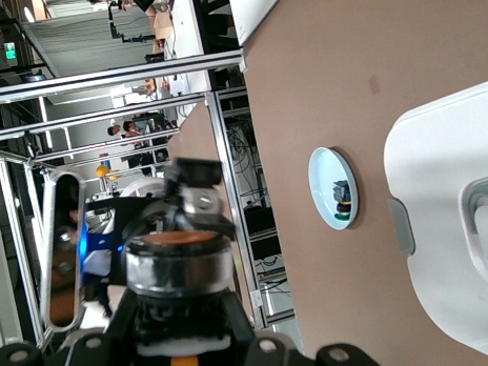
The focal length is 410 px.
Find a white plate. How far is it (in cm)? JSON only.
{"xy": [328, 168], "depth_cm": 93.2}
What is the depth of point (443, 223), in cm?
41.7
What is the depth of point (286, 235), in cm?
133.0
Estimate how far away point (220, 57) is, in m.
1.410
